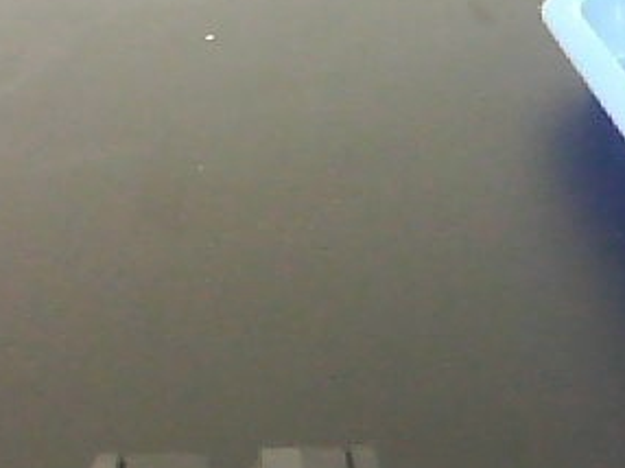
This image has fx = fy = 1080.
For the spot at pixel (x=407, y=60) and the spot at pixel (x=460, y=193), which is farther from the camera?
spot at pixel (x=407, y=60)
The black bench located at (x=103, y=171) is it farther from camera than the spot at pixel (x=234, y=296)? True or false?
true
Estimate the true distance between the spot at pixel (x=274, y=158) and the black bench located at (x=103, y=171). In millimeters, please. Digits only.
68
